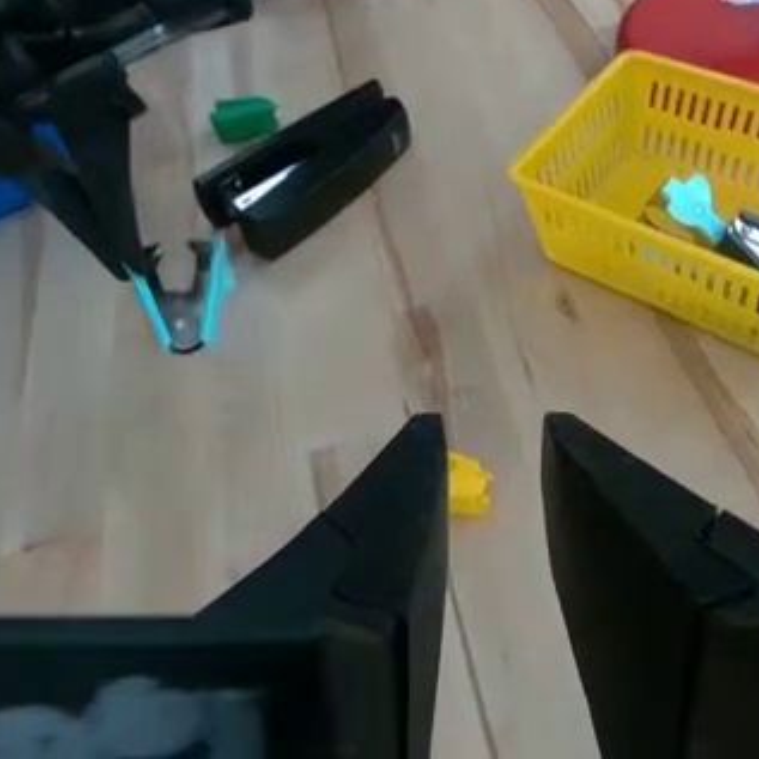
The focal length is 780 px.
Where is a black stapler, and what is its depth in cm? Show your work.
Location: (300, 175)
Edges: (220, 227), (407, 120)
Size in pixels = √((407 - 220)² + (227 - 120)²) = 215 px
Physical size ≈ 11.6 cm
Depth = focal length · physical size / size in pixels = 780 · 11.6 / 215 = 42.1 cm
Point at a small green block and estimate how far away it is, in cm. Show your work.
Location: (240, 113)
Edges: (211, 123), (273, 115)
Size in pixels = √((273 - 211)² + (123 - 115)²) = 63 px
Physical size ≈ 3.6 cm
Depth = focal length · physical size / size in pixels = 780 · 3.6 / 63 = 44.6 cm
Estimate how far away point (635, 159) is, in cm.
41.2
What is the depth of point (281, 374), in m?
0.356
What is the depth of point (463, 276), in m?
0.381
